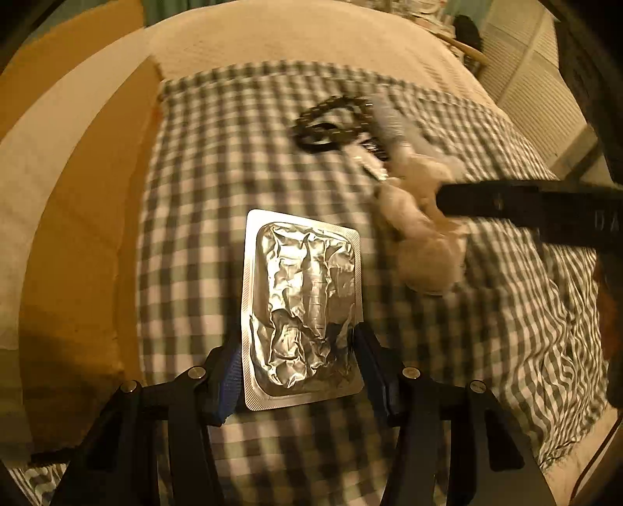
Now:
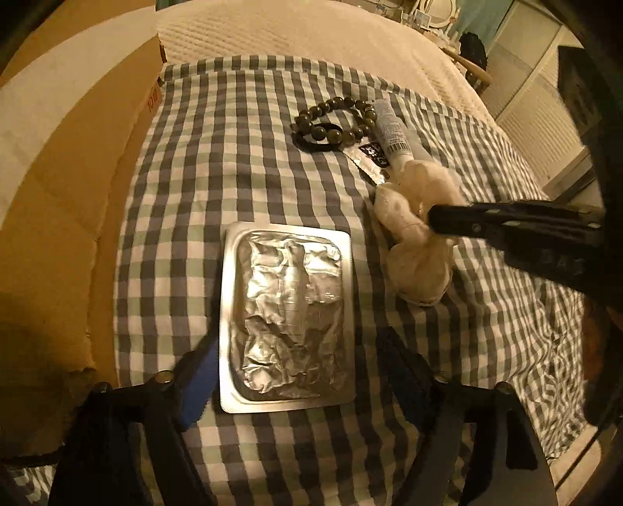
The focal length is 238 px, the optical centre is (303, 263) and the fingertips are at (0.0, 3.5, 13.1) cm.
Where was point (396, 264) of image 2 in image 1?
[404, 254]
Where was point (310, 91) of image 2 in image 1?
[306, 93]
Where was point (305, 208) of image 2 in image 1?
[312, 208]
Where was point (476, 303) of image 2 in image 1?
[485, 287]
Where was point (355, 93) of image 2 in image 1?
[351, 90]
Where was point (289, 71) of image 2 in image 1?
[284, 75]
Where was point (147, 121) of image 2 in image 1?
[152, 138]
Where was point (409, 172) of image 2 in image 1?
[411, 164]
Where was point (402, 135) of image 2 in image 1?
[401, 127]
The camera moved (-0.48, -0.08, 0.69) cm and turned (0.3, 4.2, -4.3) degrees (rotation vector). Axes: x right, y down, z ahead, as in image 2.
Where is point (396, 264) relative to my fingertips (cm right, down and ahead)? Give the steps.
Same point in image 1: (404, 254)
Lens distortion: too large to triangulate
Depth ≈ 14.4 cm
Right of the camera ≈ 5.9 cm
Down from the camera ≈ 0.0 cm
From the fingertips = (right, down, depth) - fingertips = (5.9, 0.0, 14.4) - (0.0, 3.5, 13.1) = (5.9, -3.5, 1.3) cm
Between the fingers? no
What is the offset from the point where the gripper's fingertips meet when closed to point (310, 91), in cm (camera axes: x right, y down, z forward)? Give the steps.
Same point in image 1: (306, 93)
Lens distortion: too large to triangulate
Depth ≈ 19.9 cm
Right of the camera ≈ 0.7 cm
Down from the camera ≈ -17.8 cm
From the fingertips = (right, down, depth) - fingertips = (0.7, -17.8, 19.9) - (0.0, 3.5, 13.1) = (0.7, -21.3, 6.8) cm
Between the fingers? no
